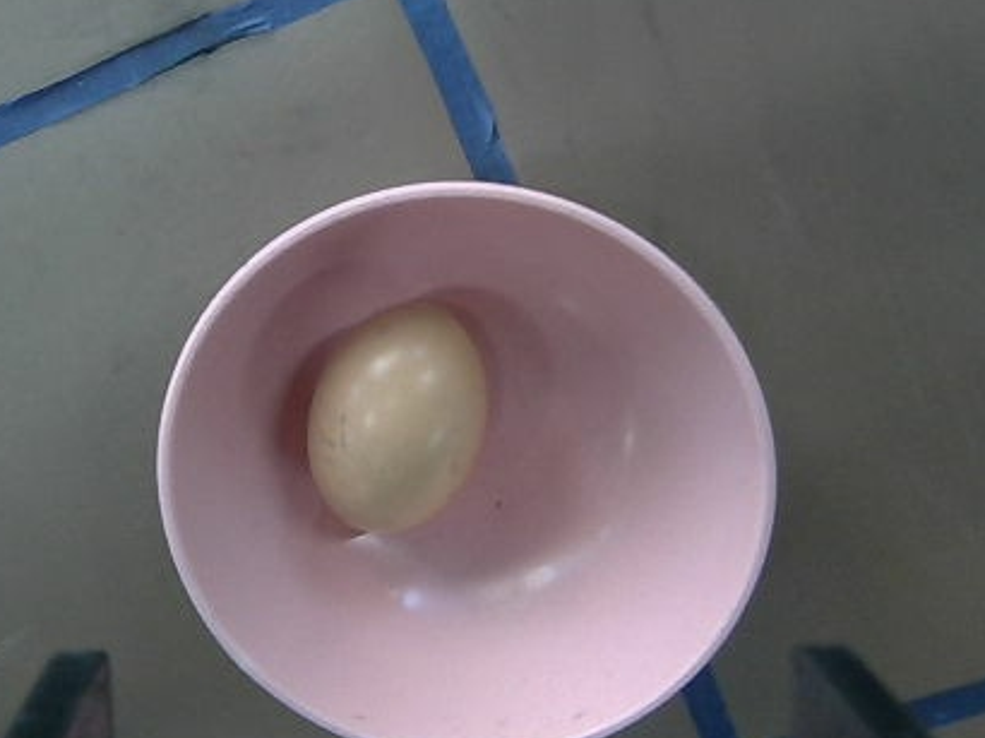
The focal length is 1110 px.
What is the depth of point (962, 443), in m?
0.284
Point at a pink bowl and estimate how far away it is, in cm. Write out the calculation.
Position in the image: (640, 609)
Edge pixels: (157, 473), (774, 473)
Size in the image = 774 - 157 = 617 px
Actual size ~ 13.5 cm
Depth = focal length * actual size / size in the image = 1110 * 13.5 / 617 = 24.3 cm
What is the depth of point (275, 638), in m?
0.266
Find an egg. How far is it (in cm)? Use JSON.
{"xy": [402, 414], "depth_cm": 26.3}
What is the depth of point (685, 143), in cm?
27.8
